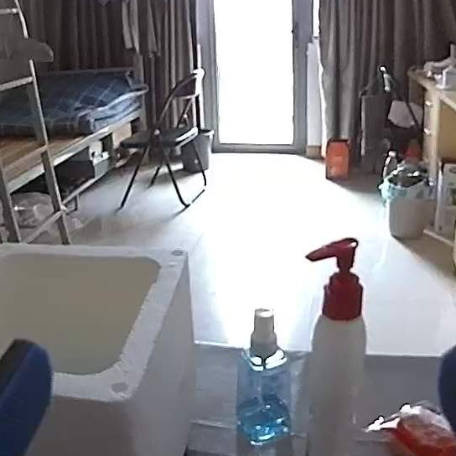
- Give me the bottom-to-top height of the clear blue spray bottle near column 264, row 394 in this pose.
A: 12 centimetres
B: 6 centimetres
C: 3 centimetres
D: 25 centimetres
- A
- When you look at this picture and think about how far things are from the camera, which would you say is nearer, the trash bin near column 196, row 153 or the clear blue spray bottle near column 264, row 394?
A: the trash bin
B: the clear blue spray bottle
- B
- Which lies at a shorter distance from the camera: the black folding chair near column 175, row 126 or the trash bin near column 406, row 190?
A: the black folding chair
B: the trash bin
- B
